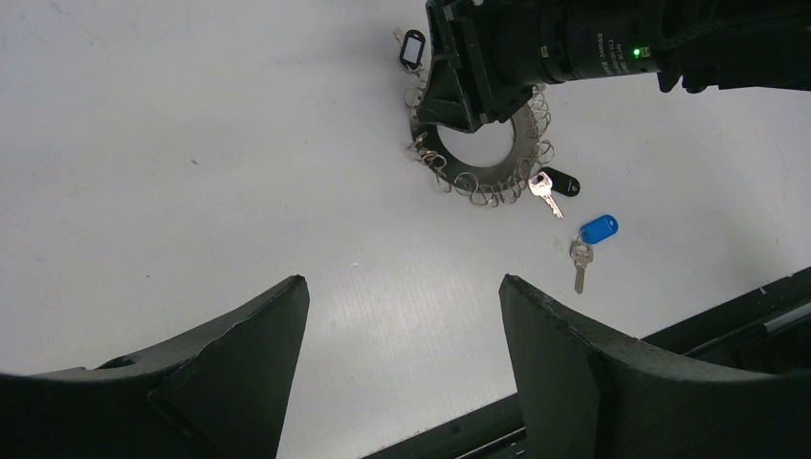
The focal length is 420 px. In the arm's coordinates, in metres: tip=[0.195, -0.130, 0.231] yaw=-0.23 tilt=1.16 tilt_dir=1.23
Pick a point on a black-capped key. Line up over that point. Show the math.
Black-capped key: at (563, 183)
Spot straight below the gripper: (348, 321)
Gap right in the picture ~ 0.215 m
Gap up in the picture ~ 0.143 m
Picture right, in the arm's axes = (cos(yaw), sin(yaw)) = (cos(-0.23), sin(-0.23)) = (0.974, -0.228)
Picture up, in the arm's axes = (-sin(yaw), cos(yaw)) = (0.228, 0.974)
Move = gap right * picture right + gap up * picture up = 0.215 * (0.974, -0.228) + 0.143 * (0.228, 0.974) = (0.242, 0.090) m
Goal = tip + move = (0.195, -0.130) + (0.242, 0.090) = (0.437, -0.040) m
Distance to move = sqrt(0.242**2 + 0.090**2) = 0.258 m
Lined up to begin with (within 0.02 m)? 0.258 >= 0.02, so no
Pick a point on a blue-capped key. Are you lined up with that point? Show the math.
Blue-capped key: at (600, 229)
Spot straight below the gripper: (348, 321)
Gap right in the picture ~ 0.250 m
Gap up in the picture ~ 0.095 m
Picture right, in the arm's axes = (cos(yaw), sin(yaw)) = (cos(-0.23), sin(-0.23)) = (0.974, -0.228)
Picture up, in the arm's axes = (-sin(yaw), cos(yaw)) = (0.228, 0.974)
Move = gap right * picture right + gap up * picture up = 0.250 * (0.974, -0.228) + 0.095 * (0.228, 0.974) = (0.265, 0.036) m
Goal = tip + move = (0.195, -0.130) + (0.265, 0.036) = (0.460, -0.094) m
Distance to move = sqrt(0.265**2 + 0.036**2) = 0.267 m
Lined up (within 0.02 m)? 0.267 >= 0.02, so no
